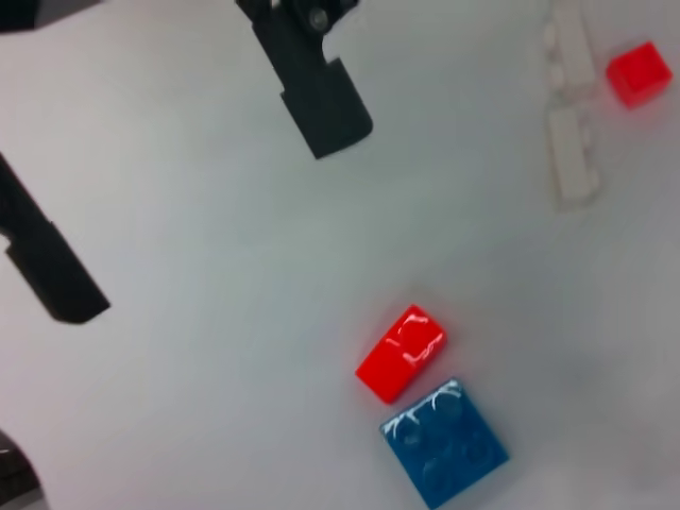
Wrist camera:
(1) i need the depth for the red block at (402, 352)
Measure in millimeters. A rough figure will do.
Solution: 213
